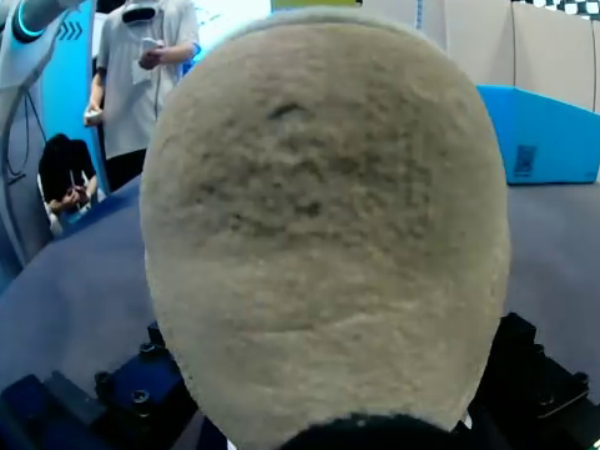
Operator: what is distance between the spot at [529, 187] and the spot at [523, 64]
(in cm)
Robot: approx. 214.0 cm
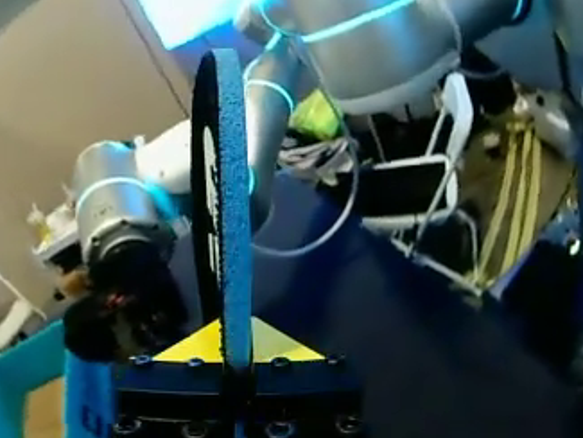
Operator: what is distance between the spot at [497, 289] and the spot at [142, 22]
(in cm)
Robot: approx. 213.4 cm
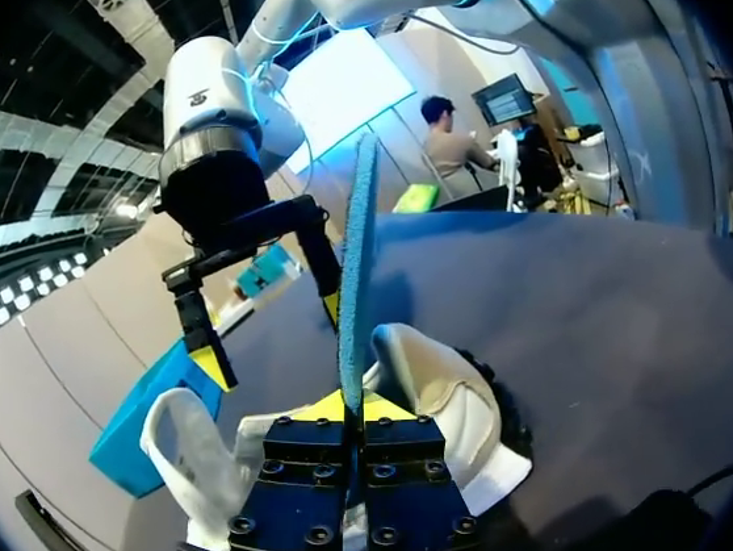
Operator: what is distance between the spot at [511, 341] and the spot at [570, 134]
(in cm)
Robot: approx. 184.2 cm
